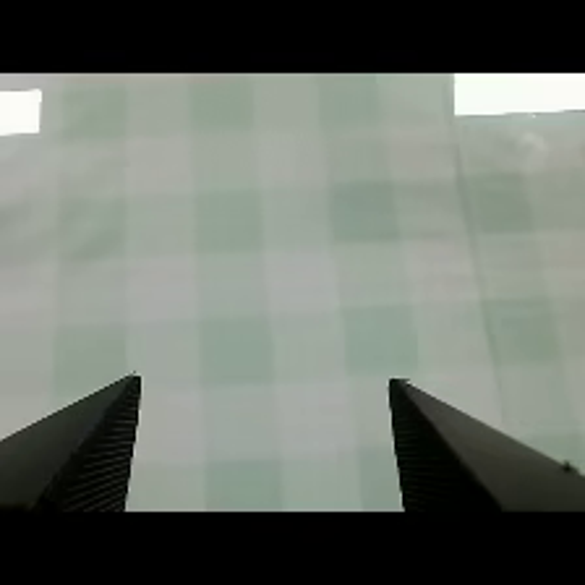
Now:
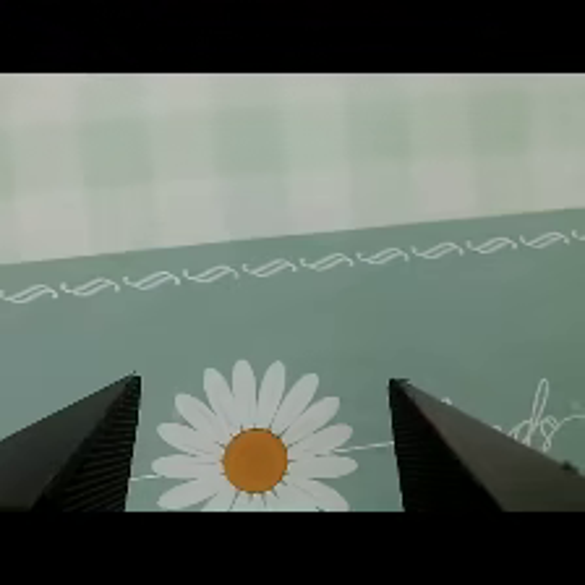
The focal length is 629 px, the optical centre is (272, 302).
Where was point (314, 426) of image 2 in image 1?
out of view
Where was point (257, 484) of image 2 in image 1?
out of view
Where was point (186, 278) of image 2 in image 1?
out of view
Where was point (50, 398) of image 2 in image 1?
out of view
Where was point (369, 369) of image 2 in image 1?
out of view
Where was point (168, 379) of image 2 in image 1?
out of view
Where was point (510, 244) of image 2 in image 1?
out of view
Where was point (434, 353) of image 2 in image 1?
out of view
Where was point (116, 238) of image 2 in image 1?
out of view
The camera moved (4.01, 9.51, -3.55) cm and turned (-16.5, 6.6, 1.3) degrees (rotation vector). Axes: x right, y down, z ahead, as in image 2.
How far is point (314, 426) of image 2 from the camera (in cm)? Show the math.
Same point in image 1: out of view, so can't triangulate
Depth by eye ≈ 37.1 cm
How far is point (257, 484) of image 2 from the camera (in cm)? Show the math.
Same point in image 1: out of view, so can't triangulate
Depth by eye ≈ 36.6 cm
